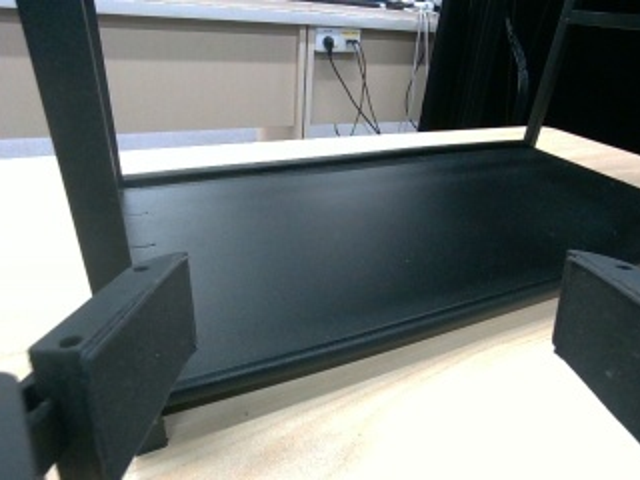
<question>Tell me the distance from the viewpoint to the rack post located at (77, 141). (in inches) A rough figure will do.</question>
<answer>About 4 in from the camera.</answer>
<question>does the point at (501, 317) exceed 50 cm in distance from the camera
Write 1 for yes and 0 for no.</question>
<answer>0</answer>
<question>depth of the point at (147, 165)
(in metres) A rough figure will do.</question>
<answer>The depth is 0.34 m.</answer>
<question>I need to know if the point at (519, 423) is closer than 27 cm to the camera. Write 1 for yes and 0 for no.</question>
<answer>1</answer>
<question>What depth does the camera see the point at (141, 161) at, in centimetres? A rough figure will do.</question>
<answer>34 cm or so.</answer>
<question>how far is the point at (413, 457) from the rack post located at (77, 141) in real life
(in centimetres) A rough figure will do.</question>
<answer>My estimate is 13 cm.</answer>
